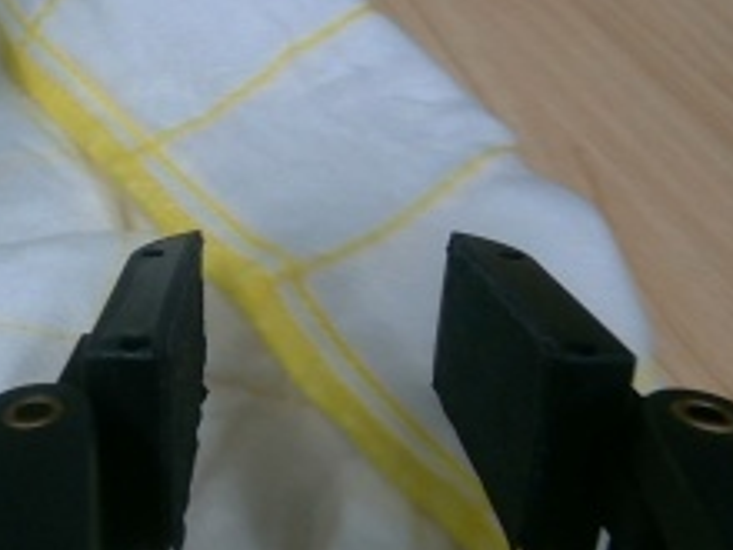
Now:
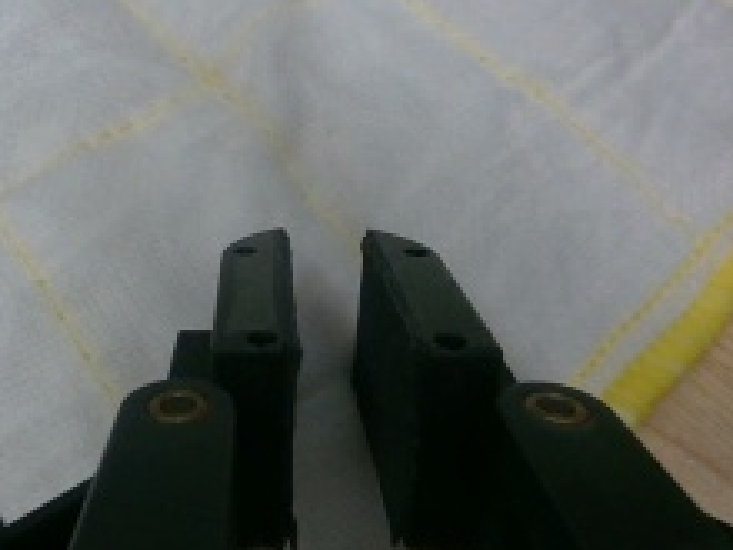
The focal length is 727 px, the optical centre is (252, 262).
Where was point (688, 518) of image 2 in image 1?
on the gripper
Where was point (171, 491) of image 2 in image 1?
on the gripper
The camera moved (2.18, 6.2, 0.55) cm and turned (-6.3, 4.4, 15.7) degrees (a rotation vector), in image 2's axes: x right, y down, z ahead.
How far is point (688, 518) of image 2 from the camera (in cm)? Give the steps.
Match in image 1: it moves with the camera, so can't triangulate
Depth ≈ 5.5 cm
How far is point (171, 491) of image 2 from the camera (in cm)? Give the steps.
Match in image 1: it moves with the camera, so can't triangulate
Depth ≈ 5.8 cm
